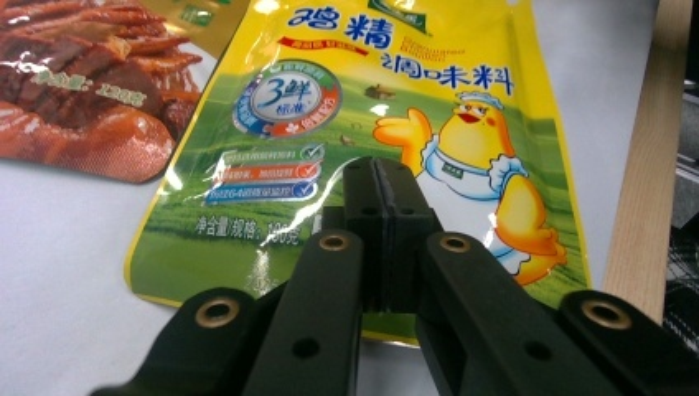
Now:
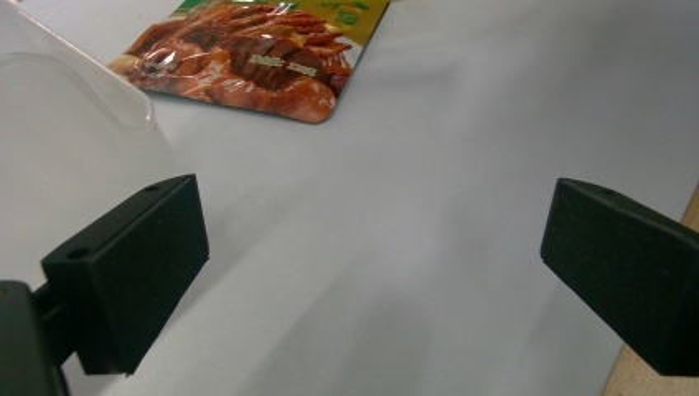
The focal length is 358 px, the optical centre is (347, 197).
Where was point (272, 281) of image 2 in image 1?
out of view
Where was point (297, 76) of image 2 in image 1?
[113, 107]
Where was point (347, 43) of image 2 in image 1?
[195, 54]
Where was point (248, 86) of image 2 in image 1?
[29, 122]
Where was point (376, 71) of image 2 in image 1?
hidden
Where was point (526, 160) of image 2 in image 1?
hidden
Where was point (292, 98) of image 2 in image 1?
[103, 142]
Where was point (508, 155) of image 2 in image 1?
hidden
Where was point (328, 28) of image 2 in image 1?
[169, 30]
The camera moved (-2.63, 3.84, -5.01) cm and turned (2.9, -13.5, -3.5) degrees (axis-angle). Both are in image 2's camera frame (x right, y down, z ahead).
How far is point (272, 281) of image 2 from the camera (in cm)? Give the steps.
Match in image 1: out of view, so can't triangulate
Estimated depth ≈ 14.5 cm
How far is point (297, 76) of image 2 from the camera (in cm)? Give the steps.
Match in image 1: (113, 107)
Lens distortion: small
Corrected for the turn = (113, 107) rotated by (-2.9, 13.5, 3.5) degrees = (225, 125)
Disparity in x = 225 − 297 = -72 px
Pixels from centre = 225 − 347 = -122 px
Depth = (focal length × move right − pixels from centre × move ahead) / disparity = (358 × (-2.63) − (-122) × (-5.01)) / (-72) = (-941.54 − 611.22) / (-72) = -1552.76 / (-72) = 21.6 cm
